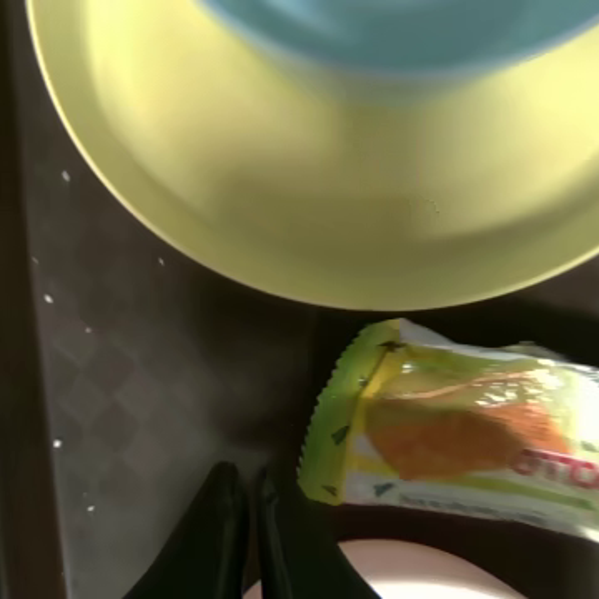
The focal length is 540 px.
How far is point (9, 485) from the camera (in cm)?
16.1
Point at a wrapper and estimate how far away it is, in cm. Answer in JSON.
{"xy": [508, 433], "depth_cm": 14.1}
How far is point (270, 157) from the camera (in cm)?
15.4
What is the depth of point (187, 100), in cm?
15.9
